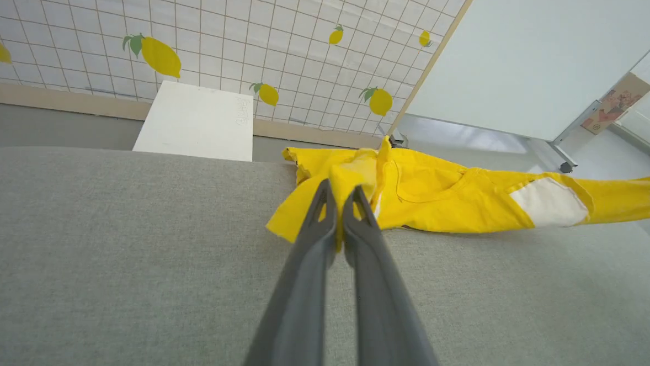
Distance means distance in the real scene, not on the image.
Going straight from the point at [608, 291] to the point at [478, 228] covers 204 millimetres.
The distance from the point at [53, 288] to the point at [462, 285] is 310 millimetres.
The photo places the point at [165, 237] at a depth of 204 millimetres.
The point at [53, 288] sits 162 millimetres from the camera.
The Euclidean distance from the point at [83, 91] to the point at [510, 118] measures 1609 millimetres.
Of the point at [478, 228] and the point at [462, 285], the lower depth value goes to the point at [462, 285].
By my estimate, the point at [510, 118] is 1236 millimetres from the camera.
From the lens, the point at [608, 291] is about 313 millimetres away.
